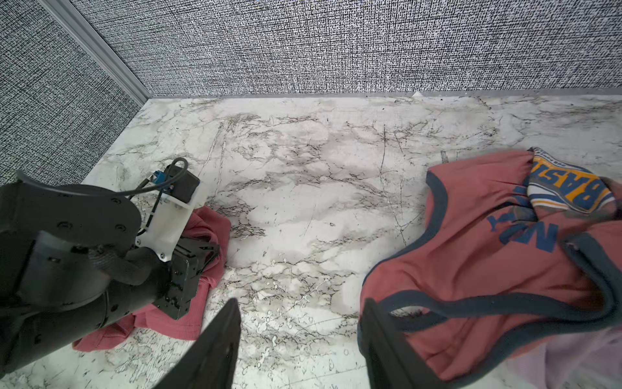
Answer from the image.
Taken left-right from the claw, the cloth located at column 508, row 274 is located 0.198 m to the right.
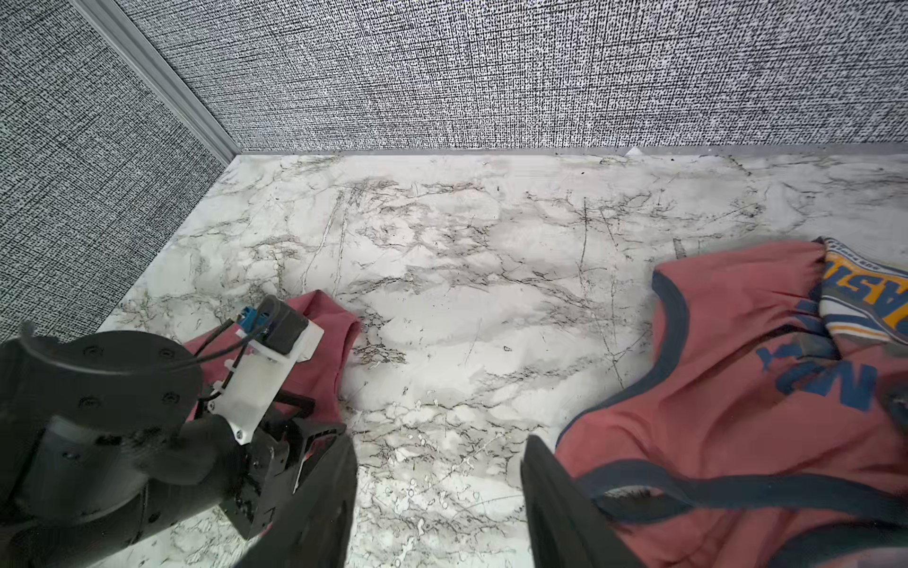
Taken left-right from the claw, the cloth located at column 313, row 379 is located 0.137 m to the left.
